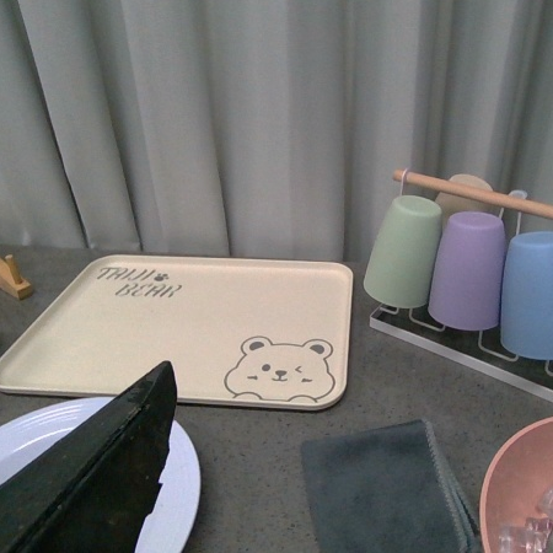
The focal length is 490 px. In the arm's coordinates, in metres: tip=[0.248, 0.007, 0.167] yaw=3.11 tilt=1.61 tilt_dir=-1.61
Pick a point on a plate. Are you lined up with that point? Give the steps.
Plate: pixel (7, 456)
Spot straight below the gripper: below the image
Offset right in the image ≈ -0.284 m
Offset up in the image ≈ 0.209 m
Image right, in the arm's axes = (cos(yaw), sin(yaw)) = (cos(3.11), sin(3.11)) = (-1.000, 0.032)
Image up, in the arm's axes = (-sin(yaw), cos(yaw)) = (-0.032, -1.000)
Move = offset right × image right + offset up × image up = -0.284 × (-1.000, 0.032) + 0.209 × (-0.032, -1.000) = (0.277, -0.218) m
Goal = tip + move = (0.248, 0.007) + (0.277, -0.218) = (0.525, -0.211) m
Distance to move = √(0.277² + (-0.218)²) = 0.352 m
Lined up (within 0.02 m)? 0.352 ≥ 0.02, so no
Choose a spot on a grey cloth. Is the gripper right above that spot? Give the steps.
Grey cloth: pixel (384, 490)
Spot straight below the gripper: below the image
Offset right in the image ≈ 0.031 m
Offset up in the image ≈ 0.187 m
Image right, in the arm's axes = (cos(yaw), sin(yaw)) = (cos(3.11), sin(3.11)) = (-1.000, 0.032)
Image up, in the arm's axes = (-sin(yaw), cos(yaw)) = (-0.032, -1.000)
Move = offset right × image right + offset up × image up = 0.031 × (-1.000, 0.032) + 0.187 × (-0.032, -1.000) = (-0.037, -0.186) m
Goal = tip + move = (0.248, 0.007) + (-0.037, -0.186) = (0.211, -0.179) m
Distance to move = √((-0.037)² + (-0.186)²) = 0.190 m
Lined up (within 0.02 m)? 0.190 ≥ 0.02, so no
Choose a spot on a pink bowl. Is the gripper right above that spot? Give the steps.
Pink bowl: pixel (547, 490)
Spot straight below the gripper: below the image
Offset right in the image ≈ 0.147 m
Offset up in the image ≈ 0.159 m
Image right, in the arm's axes = (cos(yaw), sin(yaw)) = (cos(3.11), sin(3.11)) = (-1.000, 0.032)
Image up, in the arm's axes = (-sin(yaw), cos(yaw)) = (-0.032, -1.000)
Move = offset right × image right + offset up × image up = 0.147 × (-1.000, 0.032) + 0.159 × (-0.032, -1.000) = (-0.152, -0.154) m
Goal = tip + move = (0.248, 0.007) + (-0.152, -0.154) = (0.096, -0.147) m
Distance to move = √((-0.152)² + (-0.154)²) = 0.216 m
Lined up (within 0.02 m)? 0.216 ≥ 0.02, so no
